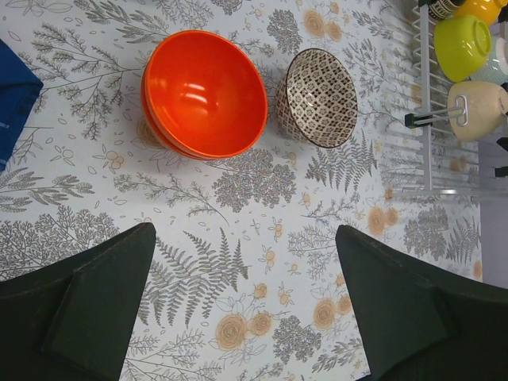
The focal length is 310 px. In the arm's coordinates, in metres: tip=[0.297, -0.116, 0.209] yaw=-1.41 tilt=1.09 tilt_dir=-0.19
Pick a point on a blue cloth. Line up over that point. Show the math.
Blue cloth: pixel (20, 86)
Spot straight below the gripper: (141, 227)
Error right in the picture ≈ -0.105 m
Error up in the picture ≈ 0.112 m
Picture right, in the arm's axes = (cos(yaw), sin(yaw)) = (cos(-1.41), sin(-1.41)) = (0.160, -0.987)
Picture up, in the arm's axes = (-sin(yaw), cos(yaw)) = (0.987, 0.160)
Move = error right · picture right + error up · picture up = -0.105 · (0.160, -0.987) + 0.112 · (0.987, 0.160) = (0.094, 0.122) m
Goal = tip + move = (0.297, -0.116) + (0.094, 0.122) = (0.391, 0.006) m
Distance to move = √(0.094² + 0.122²) = 0.154 m
Already lined up (within 0.02 m)? 0.154 ≥ 0.02, so no
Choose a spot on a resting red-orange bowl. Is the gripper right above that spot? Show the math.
Resting red-orange bowl: pixel (207, 101)
Spot straight below the gripper: (141, 227)
Error right in the picture ≈ 0.045 m
Error up in the picture ≈ 0.122 m
Picture right, in the arm's axes = (cos(yaw), sin(yaw)) = (cos(-1.41), sin(-1.41)) = (0.160, -0.987)
Picture up, in the arm's axes = (-sin(yaw), cos(yaw)) = (0.987, 0.160)
Move = error right · picture right + error up · picture up = 0.045 · (0.160, -0.987) + 0.122 · (0.987, 0.160) = (0.128, -0.025) m
Goal = tip + move = (0.297, -0.116) + (0.128, -0.025) = (0.425, -0.141) m
Distance to move = √(0.128² + (-0.025)²) = 0.130 m
Lined up (within 0.02 m)? 0.130 ≥ 0.02, so no
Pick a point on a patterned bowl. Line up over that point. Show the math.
Patterned bowl: pixel (316, 106)
Spot straight below the gripper: (141, 227)
Error right in the picture ≈ 0.215 m
Error up in the picture ≈ 0.162 m
Picture right, in the arm's axes = (cos(yaw), sin(yaw)) = (cos(-1.41), sin(-1.41)) = (0.160, -0.987)
Picture up, in the arm's axes = (-sin(yaw), cos(yaw)) = (0.987, 0.160)
Move = error right · picture right + error up · picture up = 0.215 · (0.160, -0.987) + 0.162 · (0.987, 0.160) = (0.194, -0.186) m
Goal = tip + move = (0.297, -0.116) + (0.194, -0.186) = (0.491, -0.302) m
Distance to move = √(0.194² + (-0.186)²) = 0.269 m
Already lined up (within 0.02 m)? 0.269 ≥ 0.02, so no
